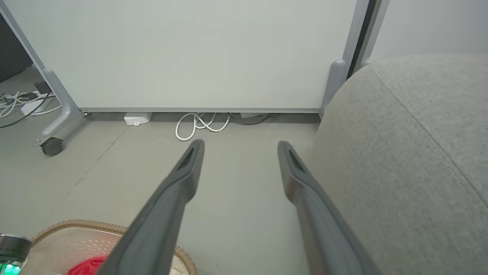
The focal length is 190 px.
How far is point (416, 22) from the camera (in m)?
0.43
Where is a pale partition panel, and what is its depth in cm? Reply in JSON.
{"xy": [198, 53], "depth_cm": 54.2}
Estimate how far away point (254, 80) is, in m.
0.58
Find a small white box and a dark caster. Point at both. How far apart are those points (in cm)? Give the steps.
Small white box: at (137, 119), depth ≈ 73.9 cm
Dark caster: at (52, 146), depth ≈ 62.9 cm
Offset across the image ≈ 26.7 cm
Depth offset = 73.9 - 62.9 = 11.0 cm
Total distance = sqrt(offset across the image^2 + depth offset^2) = sqrt(26.7^2 + 11.0^2) = 28.9 cm
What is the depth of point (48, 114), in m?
0.86
